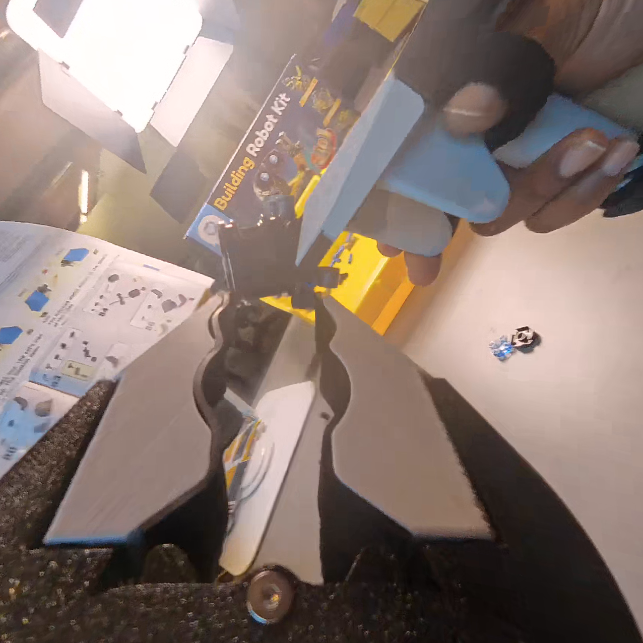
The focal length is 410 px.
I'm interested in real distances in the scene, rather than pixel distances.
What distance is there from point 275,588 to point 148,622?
0.016 m

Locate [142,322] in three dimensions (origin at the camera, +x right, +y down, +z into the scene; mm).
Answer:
(-210, 2, 454)

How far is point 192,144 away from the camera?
657 millimetres

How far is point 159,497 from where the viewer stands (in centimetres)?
6.5

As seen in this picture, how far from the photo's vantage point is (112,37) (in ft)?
1.708

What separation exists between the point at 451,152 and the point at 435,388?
0.091 meters

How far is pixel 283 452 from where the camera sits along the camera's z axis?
17.94 inches

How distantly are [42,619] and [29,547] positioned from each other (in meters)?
0.012

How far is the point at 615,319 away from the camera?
0.242 metres

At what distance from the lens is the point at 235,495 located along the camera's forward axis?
480 millimetres

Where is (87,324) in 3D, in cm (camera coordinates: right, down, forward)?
(-27.1, 0.4, 44.0)

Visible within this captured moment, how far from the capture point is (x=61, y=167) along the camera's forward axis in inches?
134.13

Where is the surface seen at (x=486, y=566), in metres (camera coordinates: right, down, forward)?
(0.024, 0.036, 0.061)

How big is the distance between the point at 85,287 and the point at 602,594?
536mm

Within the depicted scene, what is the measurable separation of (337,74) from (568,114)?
706 mm

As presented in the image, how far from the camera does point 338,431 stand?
8.1 centimetres

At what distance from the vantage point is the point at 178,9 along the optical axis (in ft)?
1.964
